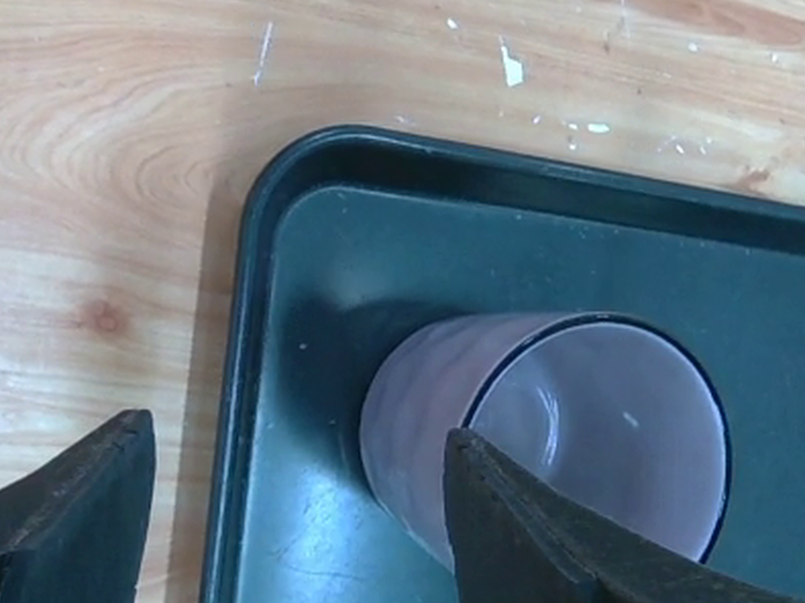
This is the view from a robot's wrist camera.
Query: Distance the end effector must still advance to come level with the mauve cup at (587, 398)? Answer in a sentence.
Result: The forward distance from the fingertips along the tool axis to the mauve cup at (587, 398) is 78 mm.
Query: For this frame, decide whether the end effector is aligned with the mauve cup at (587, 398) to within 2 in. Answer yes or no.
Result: No.
